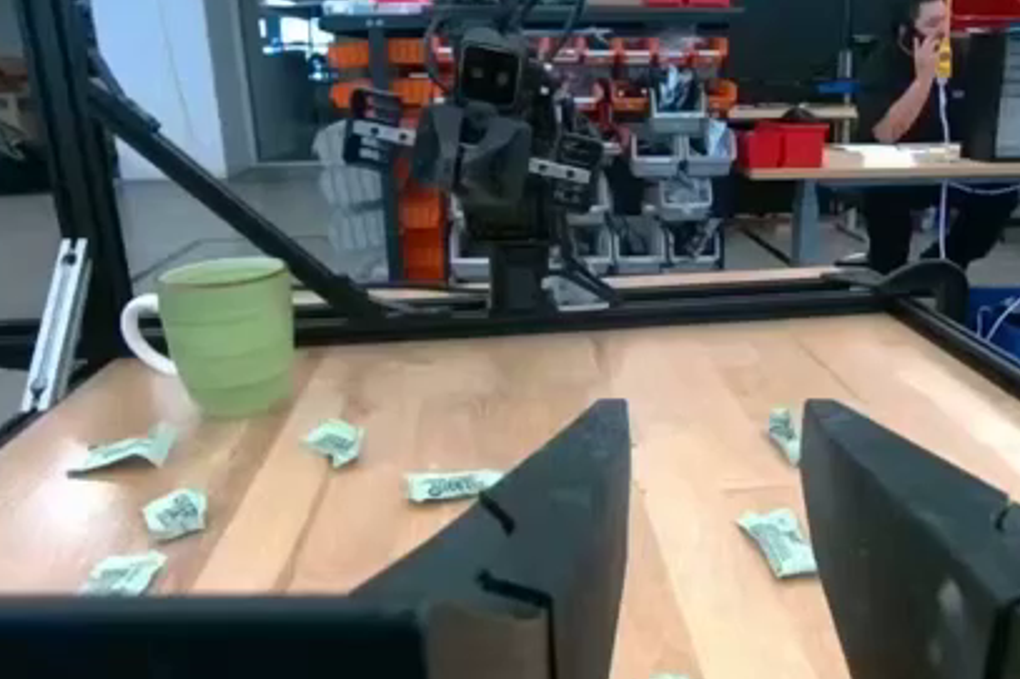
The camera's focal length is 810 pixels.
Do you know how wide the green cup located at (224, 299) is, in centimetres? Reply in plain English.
For the green cup located at (224, 299), the width is 12.0 centimetres.

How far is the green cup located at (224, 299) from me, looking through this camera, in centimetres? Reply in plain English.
The green cup located at (224, 299) is at a depth of 54.6 centimetres.

